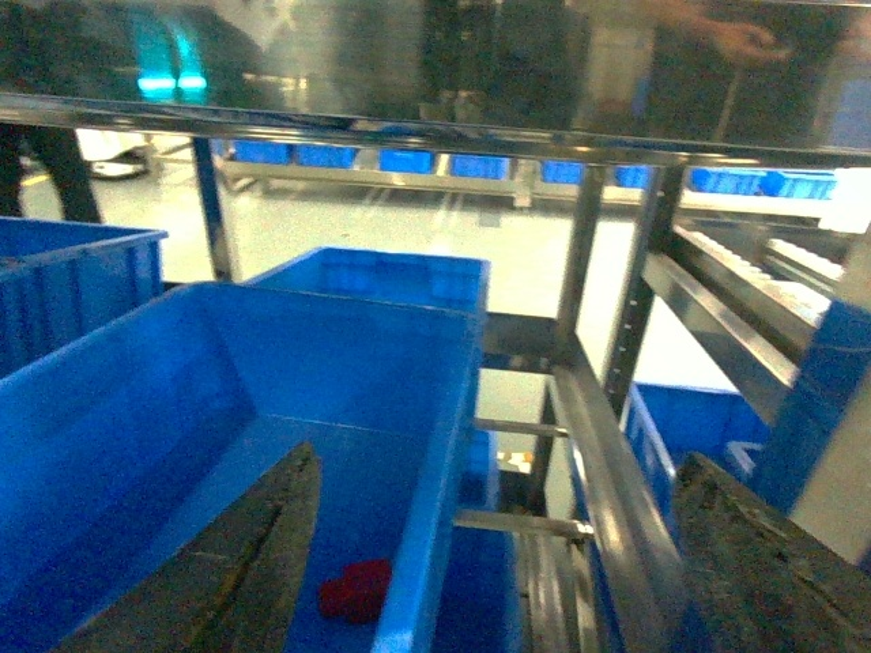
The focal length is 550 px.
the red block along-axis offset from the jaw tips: 17.5 centimetres
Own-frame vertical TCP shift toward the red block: down
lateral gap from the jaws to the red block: left by 7.4 centimetres
